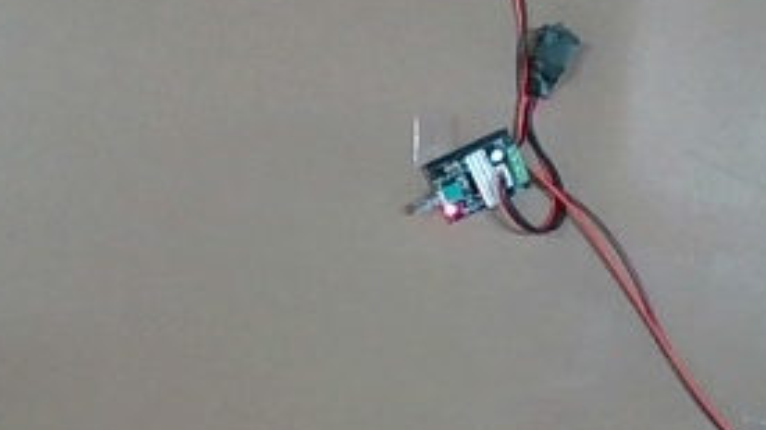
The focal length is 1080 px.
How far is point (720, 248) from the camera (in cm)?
59.7
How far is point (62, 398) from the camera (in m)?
0.592
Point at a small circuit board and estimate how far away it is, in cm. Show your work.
Location: (484, 173)
Edge pixels: (429, 198), (523, 156)
Apparent size = sqrt((523 - 429)**2 + (198 - 156)**2) = 103 px
Physical size ~ 5.5 cm
Distance from the camera = focal length * physical size / apparent size = 1080 * 5.5 / 103 = 57.7 cm
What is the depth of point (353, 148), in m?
0.585
